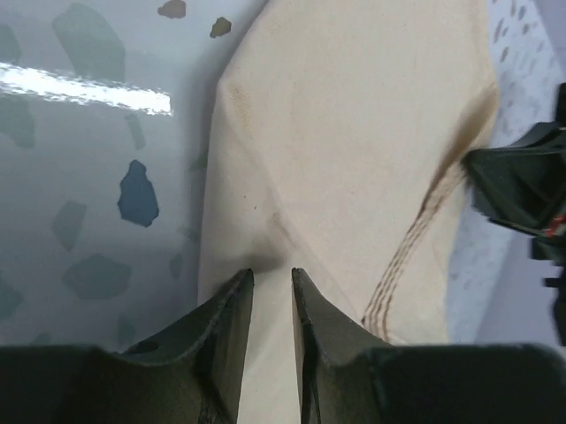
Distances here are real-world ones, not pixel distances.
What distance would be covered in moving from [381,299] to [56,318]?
0.693ft

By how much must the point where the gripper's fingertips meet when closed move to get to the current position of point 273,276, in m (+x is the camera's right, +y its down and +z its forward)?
(0.001, 0.003, 0.009)

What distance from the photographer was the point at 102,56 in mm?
88

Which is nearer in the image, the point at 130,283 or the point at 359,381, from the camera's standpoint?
the point at 359,381

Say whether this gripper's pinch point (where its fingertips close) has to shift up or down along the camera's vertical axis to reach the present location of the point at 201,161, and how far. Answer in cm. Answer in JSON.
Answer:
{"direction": "up", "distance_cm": 4.3}

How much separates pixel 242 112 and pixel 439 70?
0.16 m

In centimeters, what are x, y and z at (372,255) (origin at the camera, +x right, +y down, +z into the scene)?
(5.6, 2.7, 23.0)

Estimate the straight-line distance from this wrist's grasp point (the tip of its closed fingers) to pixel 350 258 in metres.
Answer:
0.08

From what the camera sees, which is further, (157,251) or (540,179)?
(540,179)

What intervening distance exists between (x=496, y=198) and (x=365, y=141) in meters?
0.16

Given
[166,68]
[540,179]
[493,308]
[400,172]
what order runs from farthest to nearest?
[493,308] → [540,179] → [400,172] → [166,68]

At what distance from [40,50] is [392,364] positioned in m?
0.10

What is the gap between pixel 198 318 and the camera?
9.1 centimetres

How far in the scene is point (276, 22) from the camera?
0.390ft

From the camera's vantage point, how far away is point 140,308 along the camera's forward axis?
0.388ft

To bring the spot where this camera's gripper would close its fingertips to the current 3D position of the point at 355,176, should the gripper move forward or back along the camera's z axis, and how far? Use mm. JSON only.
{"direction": "forward", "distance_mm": 37}

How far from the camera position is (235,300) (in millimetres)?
112

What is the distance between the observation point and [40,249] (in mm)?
91

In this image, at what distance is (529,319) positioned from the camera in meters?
0.73

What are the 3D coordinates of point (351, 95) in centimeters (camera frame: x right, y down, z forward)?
(3.0, -5.6, 16.2)

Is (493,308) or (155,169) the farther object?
(493,308)

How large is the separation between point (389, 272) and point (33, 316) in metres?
0.22

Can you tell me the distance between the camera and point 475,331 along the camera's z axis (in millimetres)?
764

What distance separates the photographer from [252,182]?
0.425ft

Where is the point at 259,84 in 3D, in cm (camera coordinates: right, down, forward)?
(-1.0, -4.6, 12.1)

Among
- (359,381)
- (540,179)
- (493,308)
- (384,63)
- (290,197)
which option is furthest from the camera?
(493,308)
